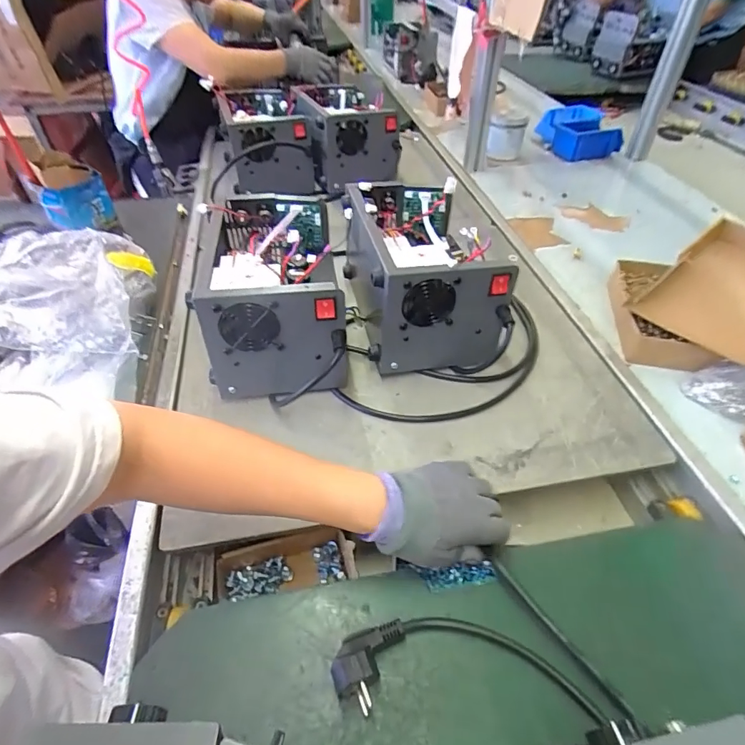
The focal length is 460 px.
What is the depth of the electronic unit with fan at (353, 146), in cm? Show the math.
Edge pixels: (341, 84), (341, 193)
Real span ≈ 25.3 cm
Span in the image = 193 − 84 = 109 px
Depth = focal length × real span / span in the image = 460 × 25.3 / 109 = 106.8 cm
